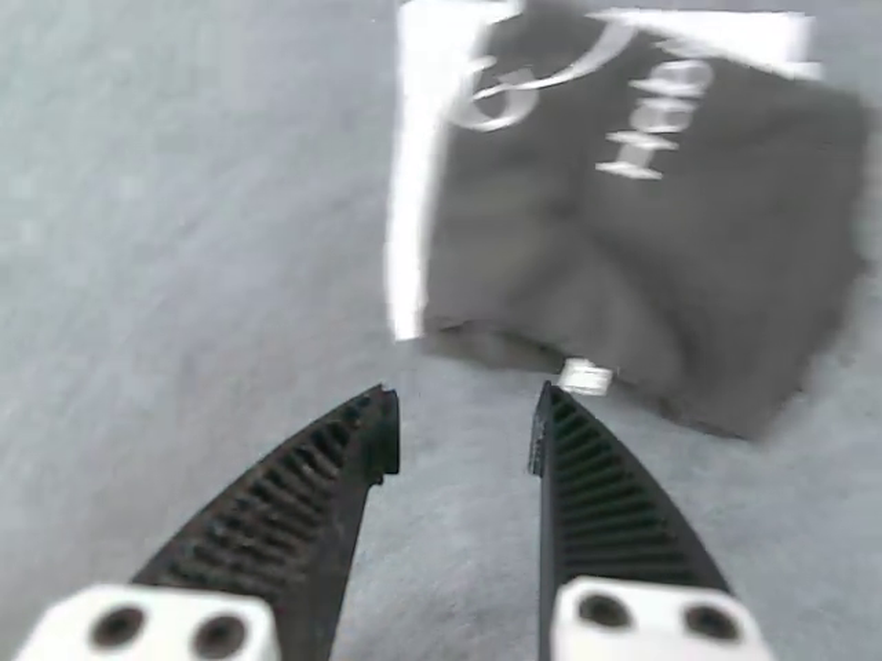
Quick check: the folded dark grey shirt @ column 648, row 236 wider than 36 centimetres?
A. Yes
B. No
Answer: B. No
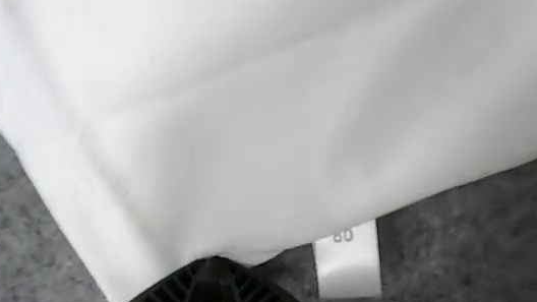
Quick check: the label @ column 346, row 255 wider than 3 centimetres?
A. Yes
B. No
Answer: B. No
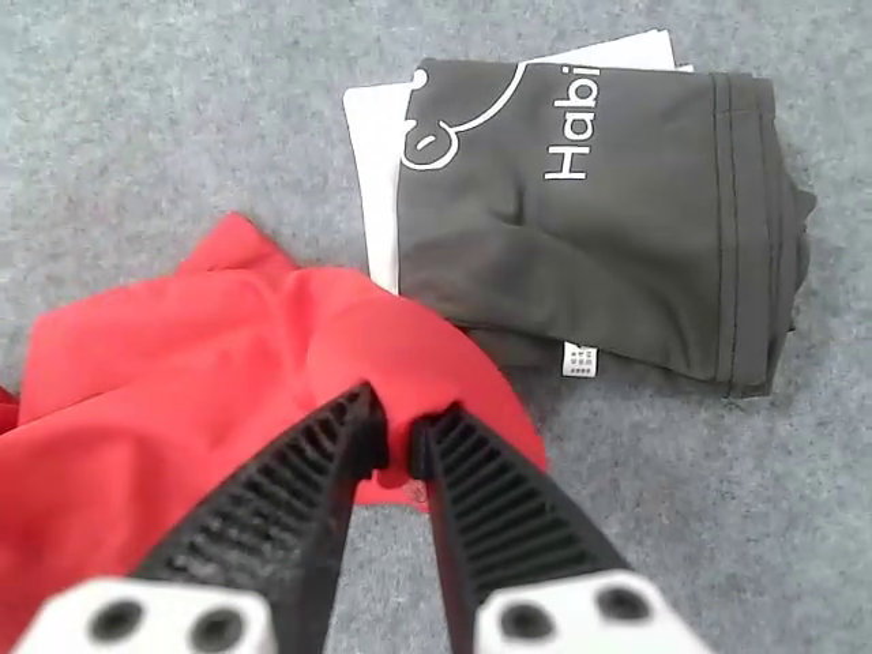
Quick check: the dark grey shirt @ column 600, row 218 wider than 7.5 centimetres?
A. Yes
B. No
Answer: A. Yes
